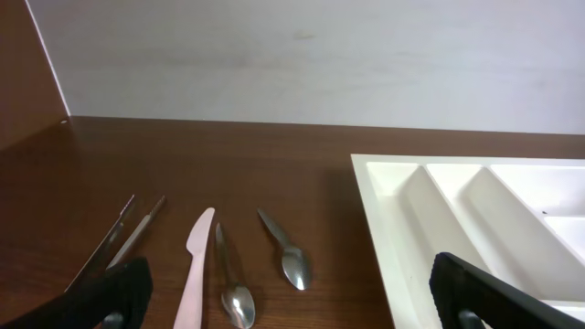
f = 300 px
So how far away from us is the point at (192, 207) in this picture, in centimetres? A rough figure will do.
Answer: 38
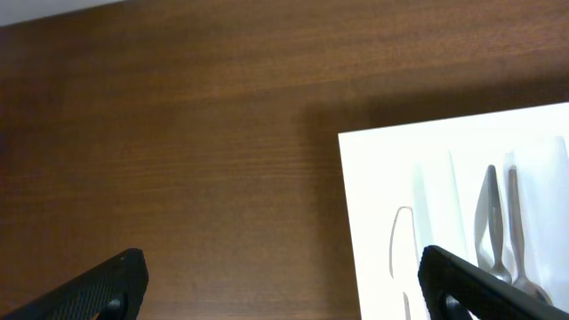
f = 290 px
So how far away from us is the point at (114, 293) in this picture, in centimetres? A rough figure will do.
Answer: 8
